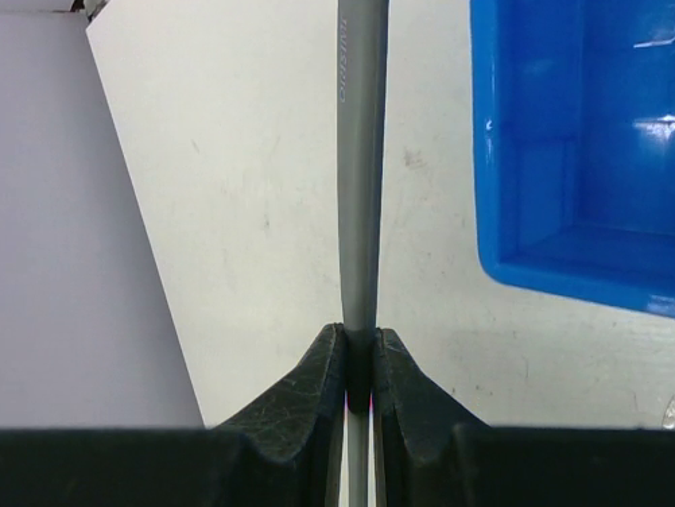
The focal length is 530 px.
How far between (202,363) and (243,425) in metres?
0.667

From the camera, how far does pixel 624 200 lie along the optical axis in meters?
0.261

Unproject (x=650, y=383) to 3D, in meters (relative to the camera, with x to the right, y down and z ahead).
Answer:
(0.173, 0.072, 0.279)

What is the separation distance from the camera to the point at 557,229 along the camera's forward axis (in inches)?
10.33

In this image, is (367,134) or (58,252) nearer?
(367,134)

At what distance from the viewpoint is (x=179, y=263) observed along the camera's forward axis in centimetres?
68.2

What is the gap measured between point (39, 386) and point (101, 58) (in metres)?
0.429

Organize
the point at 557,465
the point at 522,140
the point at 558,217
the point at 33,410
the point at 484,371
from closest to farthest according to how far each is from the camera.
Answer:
the point at 557,465, the point at 522,140, the point at 558,217, the point at 484,371, the point at 33,410

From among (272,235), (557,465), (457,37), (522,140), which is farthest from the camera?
(272,235)

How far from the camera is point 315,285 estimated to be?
1.585 ft

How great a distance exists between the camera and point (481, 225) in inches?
9.33

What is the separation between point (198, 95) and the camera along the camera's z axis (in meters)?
0.549

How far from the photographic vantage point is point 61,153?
2.411 feet

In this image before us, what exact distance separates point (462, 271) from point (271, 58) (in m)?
0.242

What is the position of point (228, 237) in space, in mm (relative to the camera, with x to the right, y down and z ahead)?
(-116, -16, 577)

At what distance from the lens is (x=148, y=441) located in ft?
0.109

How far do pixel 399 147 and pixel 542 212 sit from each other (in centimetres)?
14.3

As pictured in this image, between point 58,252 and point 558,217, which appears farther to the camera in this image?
point 58,252

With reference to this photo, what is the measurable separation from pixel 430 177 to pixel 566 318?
0.416 ft

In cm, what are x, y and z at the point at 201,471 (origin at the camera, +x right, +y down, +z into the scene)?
(-0.8, 1.3, 3.2)

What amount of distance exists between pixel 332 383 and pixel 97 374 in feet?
2.417

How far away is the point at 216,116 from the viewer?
53.4 centimetres
